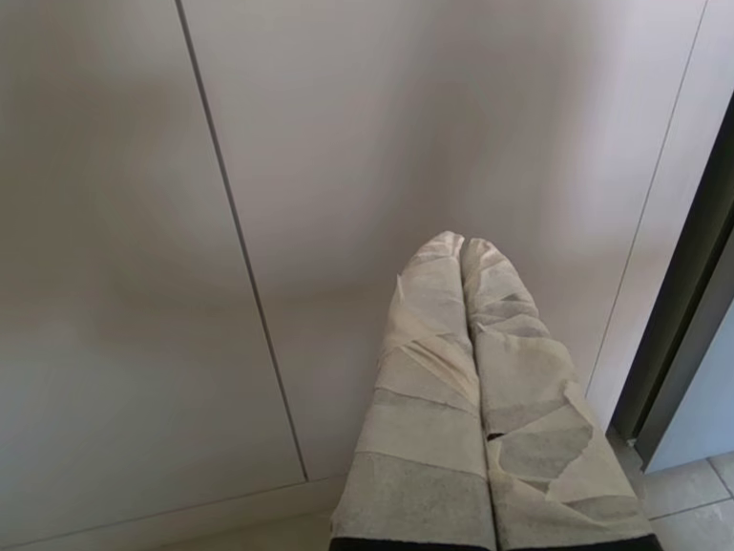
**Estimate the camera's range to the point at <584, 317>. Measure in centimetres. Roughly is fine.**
Roughly 82 cm from the viewpoint.

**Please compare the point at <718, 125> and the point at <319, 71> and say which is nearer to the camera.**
That would be the point at <319, 71>.

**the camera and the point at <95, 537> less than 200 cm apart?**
yep

